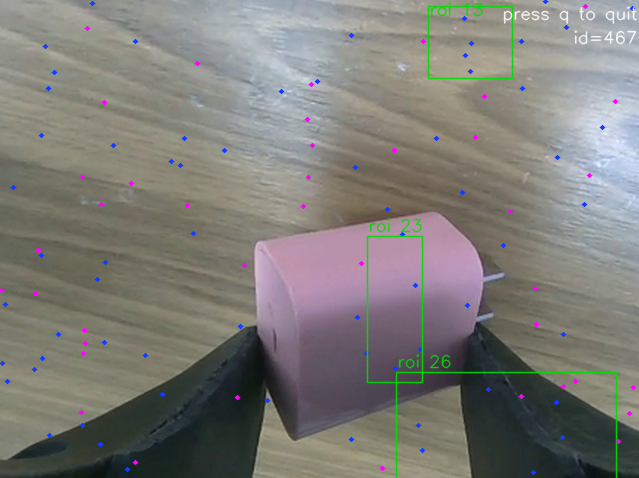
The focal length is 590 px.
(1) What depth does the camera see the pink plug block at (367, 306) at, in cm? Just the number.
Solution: 11.9
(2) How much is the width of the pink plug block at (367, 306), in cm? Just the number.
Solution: 5.0
